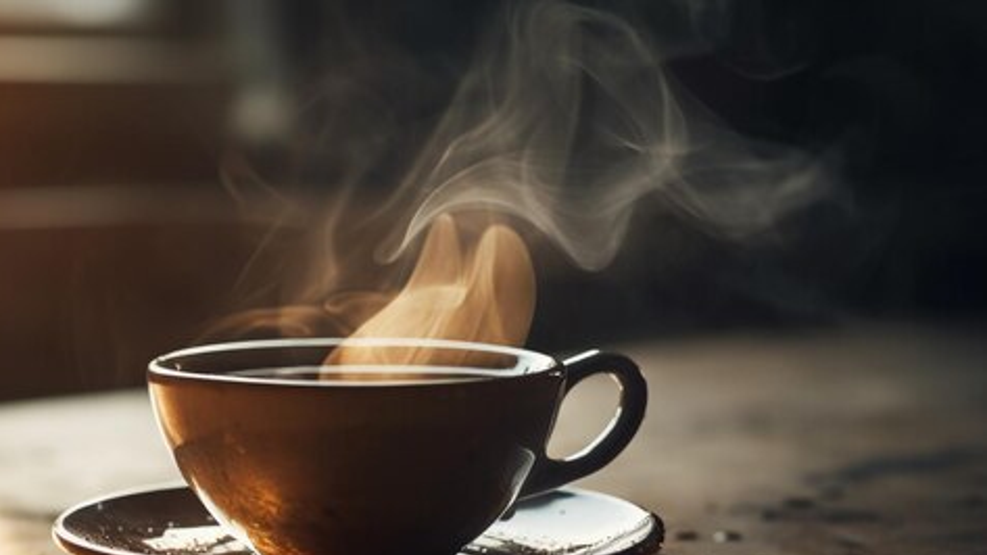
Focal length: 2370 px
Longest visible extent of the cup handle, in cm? 3.9
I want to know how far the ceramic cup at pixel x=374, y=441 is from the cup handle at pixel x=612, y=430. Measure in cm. 8.1
